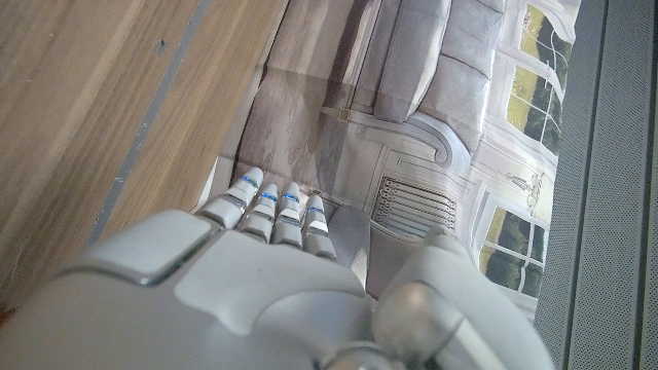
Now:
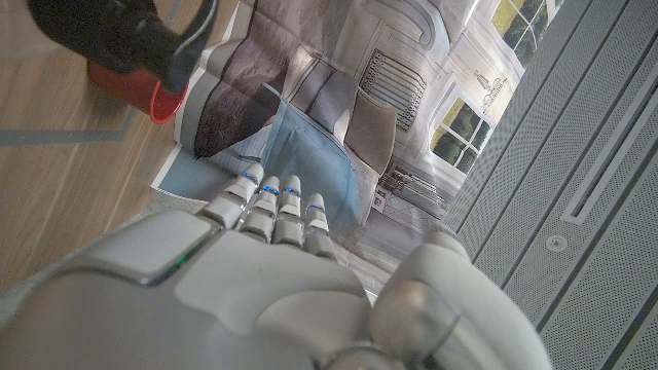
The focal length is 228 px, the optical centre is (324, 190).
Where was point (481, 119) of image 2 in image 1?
[532, 224]
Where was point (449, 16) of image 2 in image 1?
[461, 127]
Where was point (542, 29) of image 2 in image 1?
[559, 113]
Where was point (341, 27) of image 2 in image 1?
[338, 159]
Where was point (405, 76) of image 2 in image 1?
[428, 201]
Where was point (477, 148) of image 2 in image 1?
[540, 260]
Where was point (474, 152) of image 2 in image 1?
[538, 267]
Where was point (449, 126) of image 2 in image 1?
[497, 243]
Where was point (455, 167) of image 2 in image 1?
[521, 291]
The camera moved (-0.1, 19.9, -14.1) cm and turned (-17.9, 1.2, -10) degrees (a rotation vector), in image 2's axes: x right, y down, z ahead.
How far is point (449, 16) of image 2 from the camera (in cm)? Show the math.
In image 1: (461, 127)
Lens distortion: small, but non-square pixels can throw off triangulation
Estimated depth ~ 61.4 cm
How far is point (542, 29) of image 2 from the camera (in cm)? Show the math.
In image 1: (559, 113)
Lens distortion: small, but non-square pixels can throw off triangulation
Estimated depth ~ 71.3 cm
